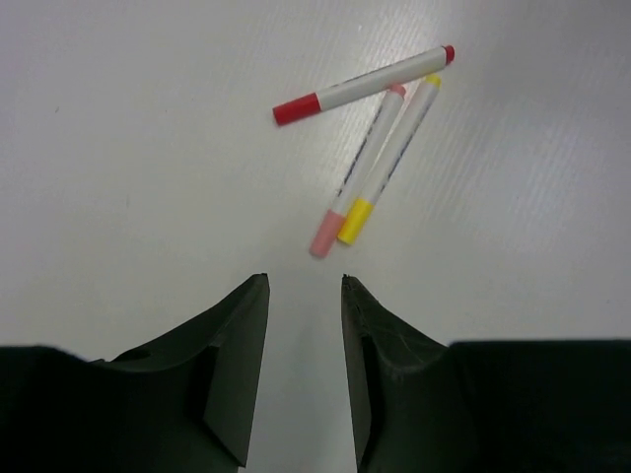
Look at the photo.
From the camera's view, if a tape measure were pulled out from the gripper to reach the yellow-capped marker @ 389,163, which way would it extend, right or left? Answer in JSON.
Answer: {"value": "right"}
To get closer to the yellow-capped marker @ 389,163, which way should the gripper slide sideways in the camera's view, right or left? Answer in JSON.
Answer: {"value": "right"}
